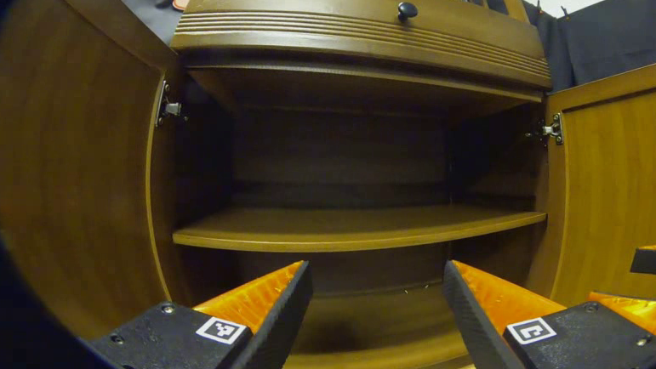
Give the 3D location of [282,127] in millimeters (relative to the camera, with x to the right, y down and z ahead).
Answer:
(-104, -140, 593)

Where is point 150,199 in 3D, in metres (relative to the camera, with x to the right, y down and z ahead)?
(-0.173, 0.024, 0.223)

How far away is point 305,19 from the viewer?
9.82 inches

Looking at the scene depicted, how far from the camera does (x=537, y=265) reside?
1.138 ft

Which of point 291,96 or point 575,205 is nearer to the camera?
point 575,205

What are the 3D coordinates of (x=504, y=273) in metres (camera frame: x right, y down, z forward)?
(0.346, 0.228, 0.450)

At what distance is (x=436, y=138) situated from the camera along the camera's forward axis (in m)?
0.614

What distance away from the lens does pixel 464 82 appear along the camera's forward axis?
0.945 ft

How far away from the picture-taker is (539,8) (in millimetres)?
662

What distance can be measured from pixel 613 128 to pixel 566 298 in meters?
0.305

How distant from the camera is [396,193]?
2.044 feet

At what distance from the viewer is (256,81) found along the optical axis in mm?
321

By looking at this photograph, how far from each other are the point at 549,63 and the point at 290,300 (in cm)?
119.7

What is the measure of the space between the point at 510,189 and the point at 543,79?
0.230 metres

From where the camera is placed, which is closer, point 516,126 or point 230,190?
point 516,126

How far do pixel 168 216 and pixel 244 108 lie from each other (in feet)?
1.234

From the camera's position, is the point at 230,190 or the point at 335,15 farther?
the point at 230,190

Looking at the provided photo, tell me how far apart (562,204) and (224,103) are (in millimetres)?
587

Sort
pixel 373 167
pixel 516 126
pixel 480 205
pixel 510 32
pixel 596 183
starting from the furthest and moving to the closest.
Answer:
pixel 373 167 → pixel 480 205 → pixel 516 126 → pixel 510 32 → pixel 596 183

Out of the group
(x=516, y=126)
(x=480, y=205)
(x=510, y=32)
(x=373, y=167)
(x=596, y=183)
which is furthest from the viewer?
(x=373, y=167)

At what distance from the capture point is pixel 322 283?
0.658m

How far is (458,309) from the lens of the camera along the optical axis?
0.113 meters

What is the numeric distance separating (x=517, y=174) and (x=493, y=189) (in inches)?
3.11
